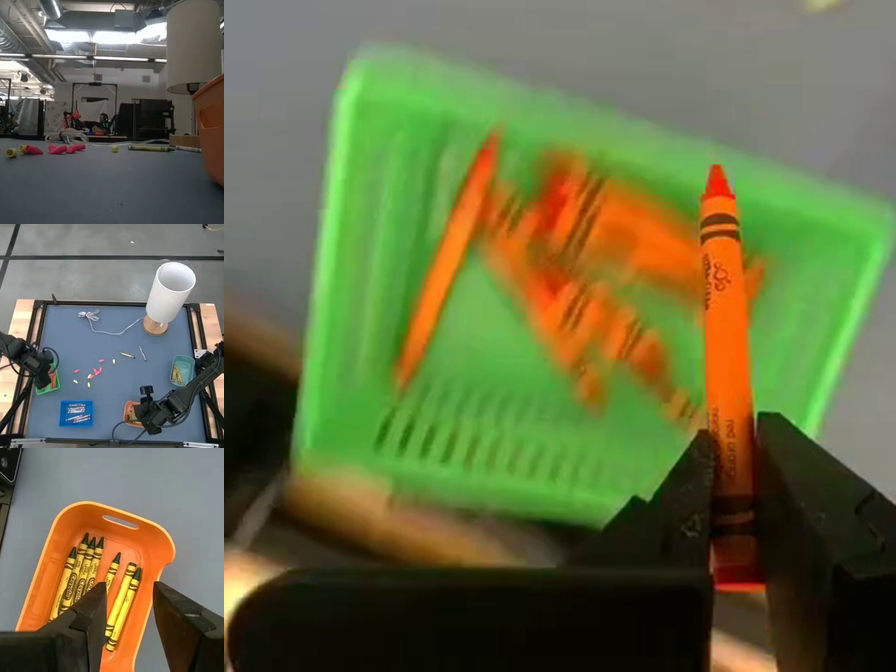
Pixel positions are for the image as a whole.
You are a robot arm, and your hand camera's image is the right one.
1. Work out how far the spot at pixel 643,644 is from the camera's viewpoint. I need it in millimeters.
35 millimeters
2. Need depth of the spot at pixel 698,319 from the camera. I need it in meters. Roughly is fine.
0.23 meters
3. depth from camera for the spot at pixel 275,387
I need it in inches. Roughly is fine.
9 inches
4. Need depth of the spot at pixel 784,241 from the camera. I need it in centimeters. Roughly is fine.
21 centimeters
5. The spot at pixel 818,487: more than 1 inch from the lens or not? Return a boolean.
True
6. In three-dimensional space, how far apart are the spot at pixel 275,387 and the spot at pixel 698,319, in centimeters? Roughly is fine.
15 centimeters
